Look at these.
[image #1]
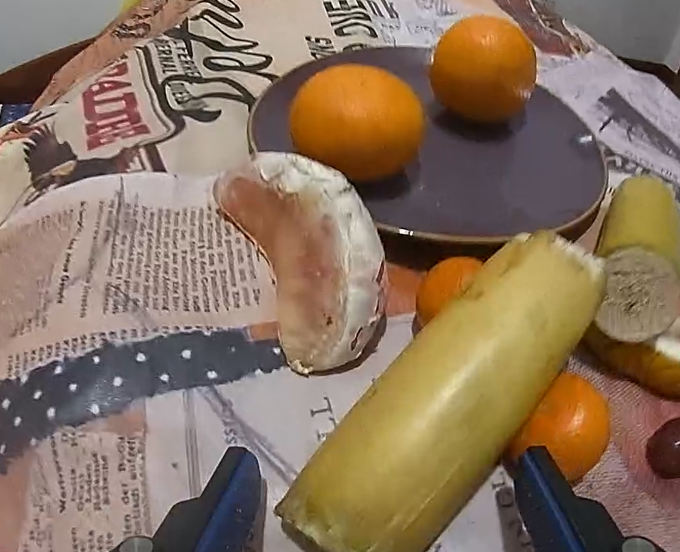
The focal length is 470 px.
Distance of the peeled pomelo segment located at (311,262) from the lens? Approx. 16.6 cm.
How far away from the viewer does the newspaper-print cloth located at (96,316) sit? Approx. 16.0 cm.
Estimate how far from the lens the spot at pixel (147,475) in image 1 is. Approx. 12.3 cm.
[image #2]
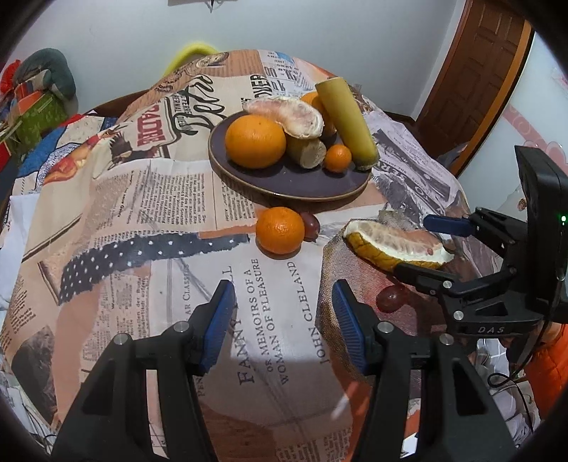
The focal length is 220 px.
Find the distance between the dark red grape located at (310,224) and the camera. Approx. 17.8 cm.
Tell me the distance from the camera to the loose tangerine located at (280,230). Approx. 15.4 cm.
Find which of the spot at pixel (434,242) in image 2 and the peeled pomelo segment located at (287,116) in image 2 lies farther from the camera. The peeled pomelo segment located at (287,116) in image 2.
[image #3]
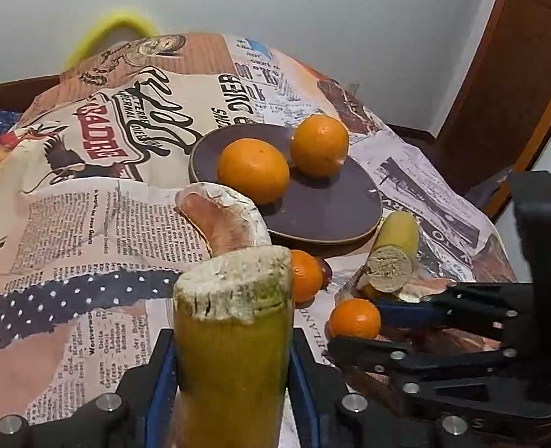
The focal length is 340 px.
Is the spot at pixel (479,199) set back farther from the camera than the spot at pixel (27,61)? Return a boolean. True
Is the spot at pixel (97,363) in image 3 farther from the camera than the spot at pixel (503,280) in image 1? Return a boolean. True
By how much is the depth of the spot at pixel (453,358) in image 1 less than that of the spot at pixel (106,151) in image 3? 19.5 cm.
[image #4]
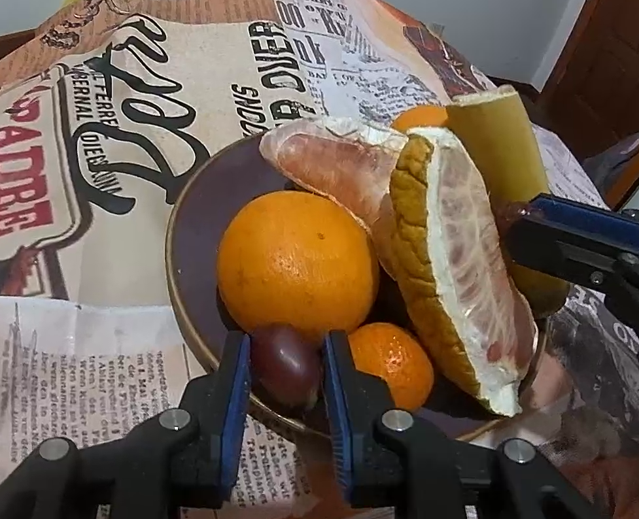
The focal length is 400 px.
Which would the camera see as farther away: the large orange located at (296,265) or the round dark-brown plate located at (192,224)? The round dark-brown plate.
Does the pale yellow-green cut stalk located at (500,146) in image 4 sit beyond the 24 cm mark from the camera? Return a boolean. False
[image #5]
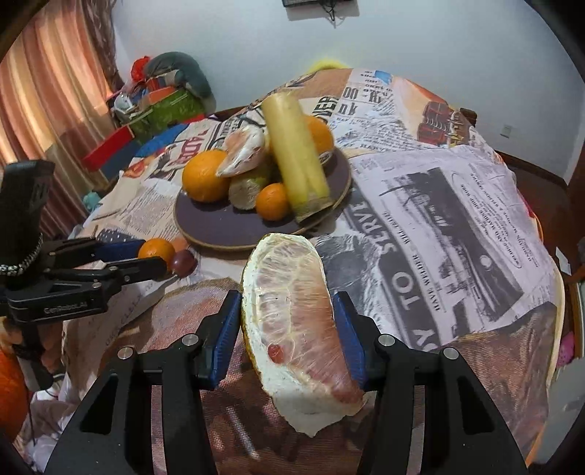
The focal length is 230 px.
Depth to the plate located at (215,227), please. Approx. 21.3 cm.
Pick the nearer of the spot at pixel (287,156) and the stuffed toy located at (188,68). The spot at pixel (287,156).
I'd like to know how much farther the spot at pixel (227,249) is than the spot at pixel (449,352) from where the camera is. Approx. 11.5 cm.
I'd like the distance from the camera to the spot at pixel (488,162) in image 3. Approx. 189.2 cm.
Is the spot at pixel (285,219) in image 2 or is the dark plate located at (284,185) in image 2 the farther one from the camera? The dark plate located at (284,185) in image 2.
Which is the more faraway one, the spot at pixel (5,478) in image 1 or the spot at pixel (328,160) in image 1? The spot at pixel (328,160) in image 1.
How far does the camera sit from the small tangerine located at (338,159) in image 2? Approx. 22.4 cm.
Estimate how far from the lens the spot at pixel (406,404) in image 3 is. Approx. 12.7 cm.
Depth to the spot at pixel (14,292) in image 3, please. Approx. 17.0 cm.
